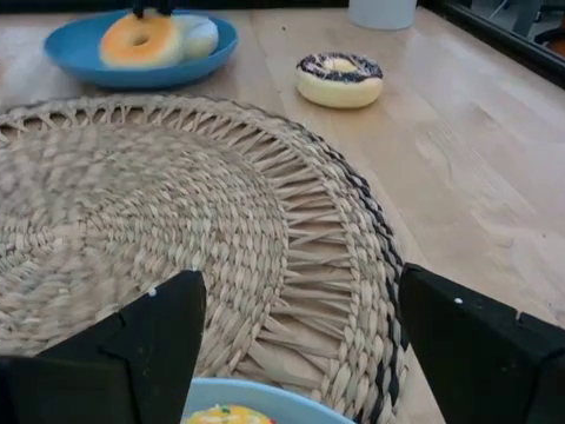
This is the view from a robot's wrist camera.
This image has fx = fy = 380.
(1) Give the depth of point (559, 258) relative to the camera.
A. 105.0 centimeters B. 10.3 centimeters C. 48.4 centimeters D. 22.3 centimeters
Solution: D
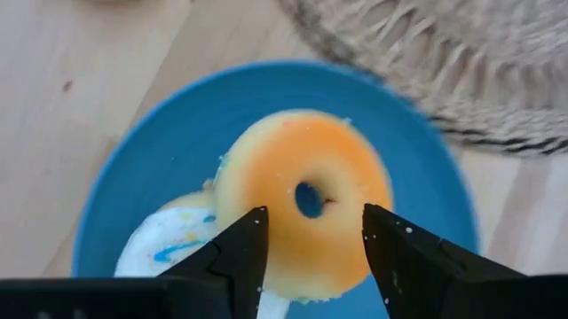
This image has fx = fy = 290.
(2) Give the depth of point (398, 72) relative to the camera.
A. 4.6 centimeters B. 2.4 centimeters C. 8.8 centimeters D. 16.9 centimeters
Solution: D
